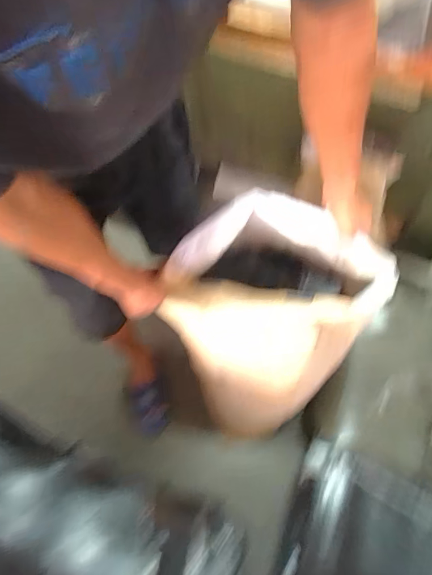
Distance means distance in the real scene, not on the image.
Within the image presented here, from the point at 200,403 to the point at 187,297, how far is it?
1.778ft

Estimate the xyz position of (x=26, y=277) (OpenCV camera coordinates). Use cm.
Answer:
(-91.7, -4.8, 171.9)

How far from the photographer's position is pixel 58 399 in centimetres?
106.6

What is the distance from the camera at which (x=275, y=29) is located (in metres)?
0.61

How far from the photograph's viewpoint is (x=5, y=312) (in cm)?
161.7

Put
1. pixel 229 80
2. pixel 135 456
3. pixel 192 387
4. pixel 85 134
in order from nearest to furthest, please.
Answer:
pixel 85 134, pixel 135 456, pixel 192 387, pixel 229 80

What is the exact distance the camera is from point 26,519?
598 millimetres

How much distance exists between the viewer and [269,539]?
2.794 feet

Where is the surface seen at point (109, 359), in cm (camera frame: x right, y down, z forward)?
(-34.8, 23.3, 115.7)

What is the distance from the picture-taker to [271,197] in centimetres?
74.0

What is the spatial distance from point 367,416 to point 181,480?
0.53m

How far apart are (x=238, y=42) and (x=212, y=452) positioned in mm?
993

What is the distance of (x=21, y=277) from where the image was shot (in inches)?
67.16

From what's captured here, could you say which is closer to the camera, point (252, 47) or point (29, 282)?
point (252, 47)

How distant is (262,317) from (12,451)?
54.5 cm

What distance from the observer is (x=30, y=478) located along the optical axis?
65.4cm

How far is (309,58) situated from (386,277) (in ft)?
1.31

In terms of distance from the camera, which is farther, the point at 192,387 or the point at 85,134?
the point at 192,387

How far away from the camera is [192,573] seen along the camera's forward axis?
59.9 cm

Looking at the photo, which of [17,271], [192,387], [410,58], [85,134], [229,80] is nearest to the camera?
[85,134]

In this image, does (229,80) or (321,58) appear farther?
(229,80)

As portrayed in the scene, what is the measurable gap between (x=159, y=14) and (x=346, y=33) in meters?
0.21

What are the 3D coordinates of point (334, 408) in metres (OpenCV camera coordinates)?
(0.333, 0.339, 0.996)
